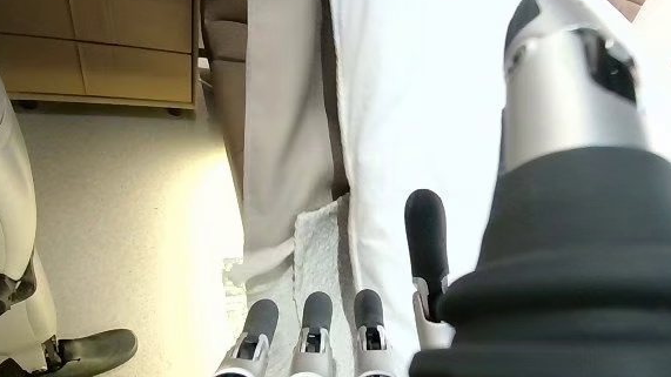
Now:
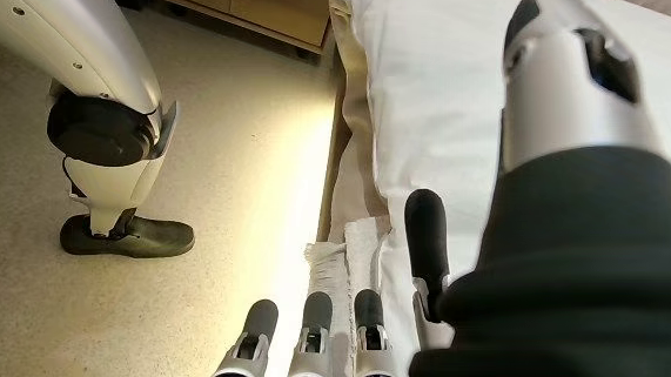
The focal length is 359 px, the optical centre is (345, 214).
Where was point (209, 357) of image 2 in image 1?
out of view
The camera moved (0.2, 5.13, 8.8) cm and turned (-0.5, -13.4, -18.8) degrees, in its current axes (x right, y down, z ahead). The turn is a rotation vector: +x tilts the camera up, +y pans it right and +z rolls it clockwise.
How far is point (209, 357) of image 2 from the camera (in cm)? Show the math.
Match in image 1: out of view, so can't triangulate
Depth by eye ≈ 52.6 cm
